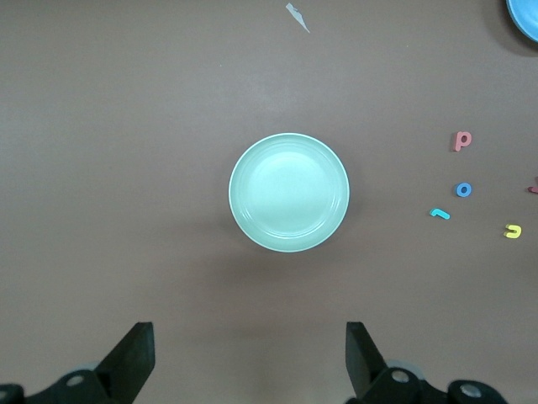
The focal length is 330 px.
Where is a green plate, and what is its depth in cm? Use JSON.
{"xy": [288, 195], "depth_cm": 55.4}
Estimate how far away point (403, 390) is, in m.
0.098
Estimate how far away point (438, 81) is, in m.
0.530
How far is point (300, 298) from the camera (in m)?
0.592
